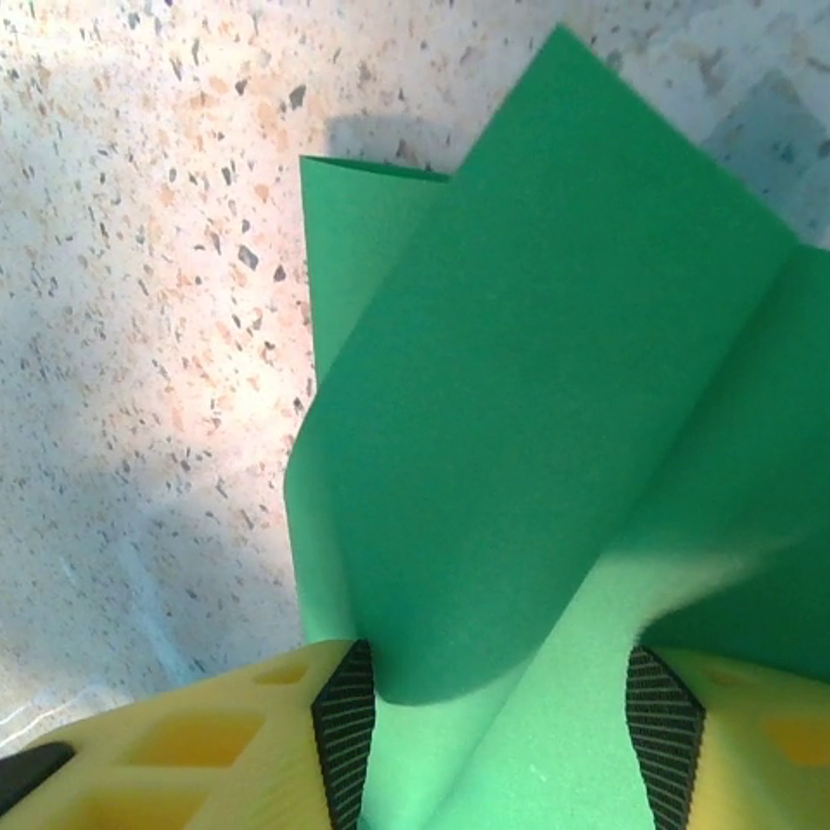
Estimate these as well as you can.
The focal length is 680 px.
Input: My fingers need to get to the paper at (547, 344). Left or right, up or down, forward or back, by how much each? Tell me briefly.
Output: 0.2 inches to the right, 1.8 inches up and 0.2 inches forward, gripper frame.
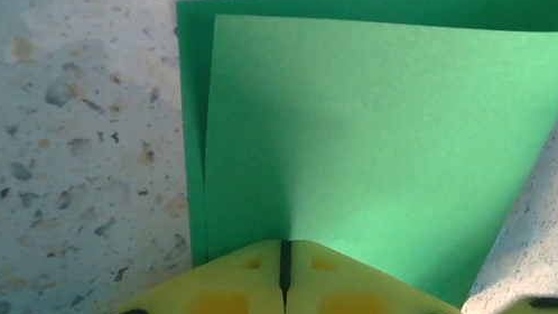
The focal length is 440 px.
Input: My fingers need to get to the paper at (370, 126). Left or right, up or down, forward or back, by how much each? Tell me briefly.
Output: 0.6 inches to the right, 1.2 inches up and 0.3 inches forward, gripper frame.
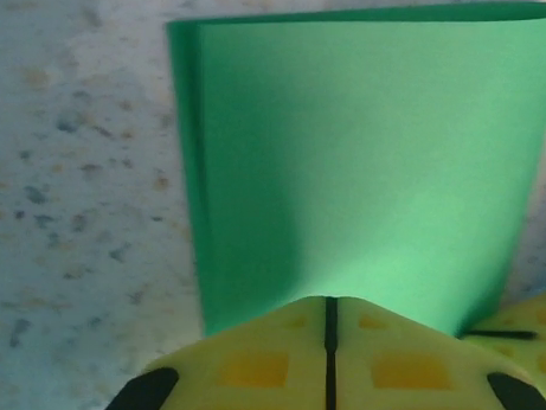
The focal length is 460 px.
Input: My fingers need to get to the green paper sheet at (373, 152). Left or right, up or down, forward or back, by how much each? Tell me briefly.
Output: 0.3 inches to the right, 1.1 inches up and 0.8 inches forward, gripper frame.
